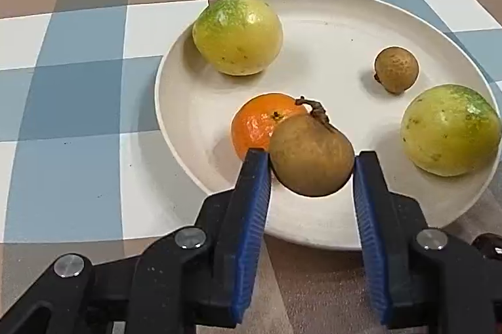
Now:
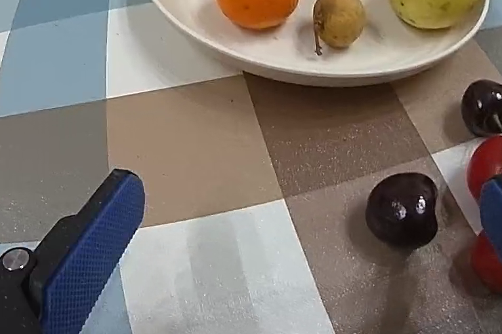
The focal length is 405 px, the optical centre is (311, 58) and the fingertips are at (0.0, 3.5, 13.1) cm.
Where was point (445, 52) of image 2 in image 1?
[460, 212]
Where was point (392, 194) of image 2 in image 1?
out of view
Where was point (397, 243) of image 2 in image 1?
out of view
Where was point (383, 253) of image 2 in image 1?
out of view
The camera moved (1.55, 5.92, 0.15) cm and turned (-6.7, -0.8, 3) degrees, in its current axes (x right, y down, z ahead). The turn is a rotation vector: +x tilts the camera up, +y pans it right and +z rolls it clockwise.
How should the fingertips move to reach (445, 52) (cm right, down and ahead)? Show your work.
In image 1: (460, 212)
Lens distortion: too large to triangulate
Estimated depth ≈ 20.1 cm
Right of the camera ≈ 6.9 cm
Down from the camera ≈ -0.3 cm
Offset = (right, down, depth) − fingertips = (6.9, -0.3, 20.1) − (0.0, 3.5, 13.1) = (6.9, -3.8, 7.0) cm
Between the fingers? no
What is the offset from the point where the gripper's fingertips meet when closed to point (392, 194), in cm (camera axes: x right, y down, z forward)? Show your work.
In image 1: out of view, so can't triangulate
Estimated depth ≈ 15.3 cm
Right of the camera ≈ 3.2 cm
Down from the camera ≈ 5.5 cm
Offset = (right, down, depth) − fingertips = (3.2, 5.5, 15.3) − (0.0, 3.5, 13.1) = (3.2, 2.0, 2.2) cm
Between the fingers? no
